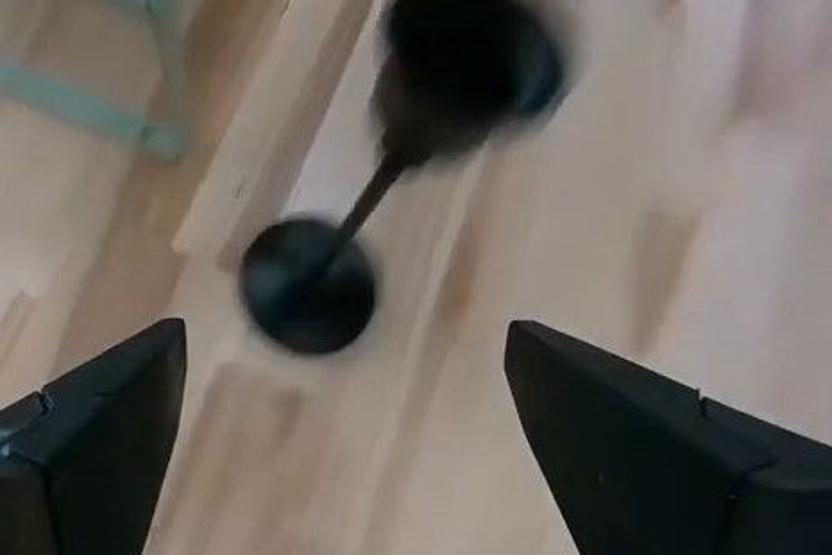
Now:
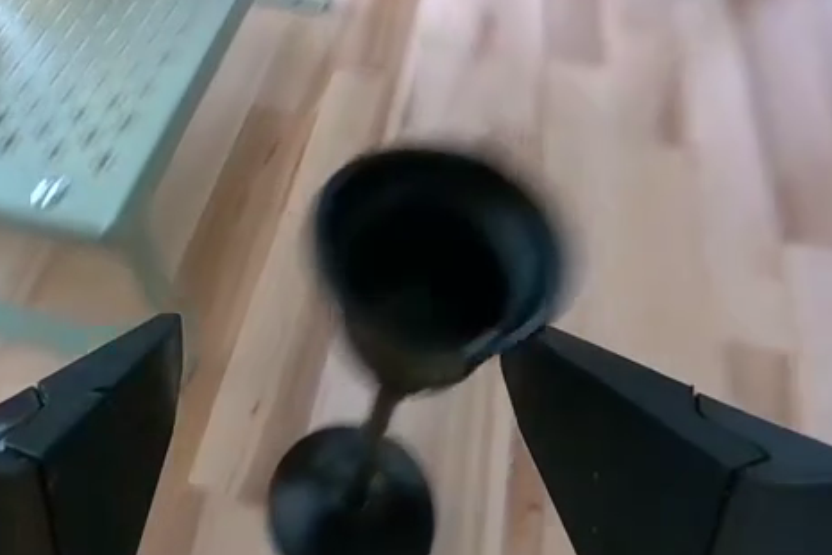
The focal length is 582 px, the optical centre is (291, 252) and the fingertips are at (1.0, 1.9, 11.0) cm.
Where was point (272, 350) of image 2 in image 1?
[259, 141]
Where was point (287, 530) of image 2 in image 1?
[256, 293]
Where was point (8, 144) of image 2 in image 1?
out of view
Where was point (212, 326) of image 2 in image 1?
[203, 113]
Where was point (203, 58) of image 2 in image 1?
out of view
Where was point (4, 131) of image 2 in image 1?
out of view
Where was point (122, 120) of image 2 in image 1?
out of view
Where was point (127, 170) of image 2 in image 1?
out of view
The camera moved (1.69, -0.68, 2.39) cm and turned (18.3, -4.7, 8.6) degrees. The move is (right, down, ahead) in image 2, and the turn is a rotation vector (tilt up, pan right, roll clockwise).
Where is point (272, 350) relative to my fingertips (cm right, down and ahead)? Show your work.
Match in image 1: (259, 141)
Lens distortion: small
Without the rotation = (259, 141) rotated by (-18.3, 4.7, -8.6) degrees = (305, 330)
Parallax in x = 305 − 272 = 33 px
Pixels from centre = 305 − 291 = 14 px
Depth = (focal length × move right − pixels from centre × move ahead) ÷ parallax = (582 × 1.69 − 14 × 2.39) ÷ 33 = (983.58 − 33.46) ÷ 33 = 950.12 ÷ 33 = 28.8 cm
Right of the camera = (x − centre x) × depth ÷ focal length = (272 − 291) × 28.8 ÷ 582 = -0.9 cm
Down from the camera = (y − centre y) × depth ÷ focal length = (350 − 252) × 28.8 ÷ 582 = 4.8 cm
Offset = (right, down, depth) − fingertips = (-0.9, 4.8, 28.8) − (1.0, 1.9, 11.0) = (-1.9, 2.9, 17.8) cm
If I closed now, would that point be between the fingertips? no
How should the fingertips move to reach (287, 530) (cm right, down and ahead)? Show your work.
Match in image 1: (256, 293)
Lens distortion: small
Without the rotation = (256, 293) rotated by (-18.3, 4.7, -8.6) degrees = (325, 492)
Parallax in x = 325 − 287 = 38 px
Pixels from centre = 325 − 291 = 34 px
Depth = (focal length × move right − pixels from centre × move ahead) ÷ parallax = (582 × 1.69 − 34 × 2.39) ÷ 38 = (983.58 − 81.26) ÷ 38 = 902.32 ÷ 38 = 23.7 cm
Right of the camera = (x − centre x) × depth ÷ focal length = (287 − 291) × 23.7 ÷ 582 = -0.2 cm
Down from the camera = (y − centre y) × depth ÷ focal length = (530 − 252) × 23.7 ÷ 582 = 11.3 cm
Offset = (right, down, depth) − fingertips = (-0.2, 11.3, 23.7) − (1.0, 1.9, 11.0) = (-1.2, 9.4, 12.7) cm
If I closed now, would that point be between the fingertips? no
